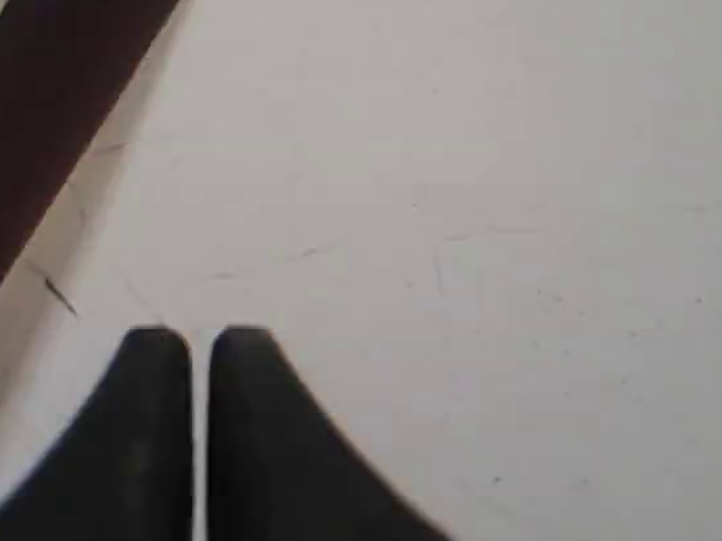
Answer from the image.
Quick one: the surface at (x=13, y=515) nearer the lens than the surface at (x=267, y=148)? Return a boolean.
true
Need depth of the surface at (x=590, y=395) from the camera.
18.2 centimetres
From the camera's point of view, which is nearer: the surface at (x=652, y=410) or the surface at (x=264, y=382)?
the surface at (x=264, y=382)
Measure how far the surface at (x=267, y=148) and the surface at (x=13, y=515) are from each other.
12.5 centimetres
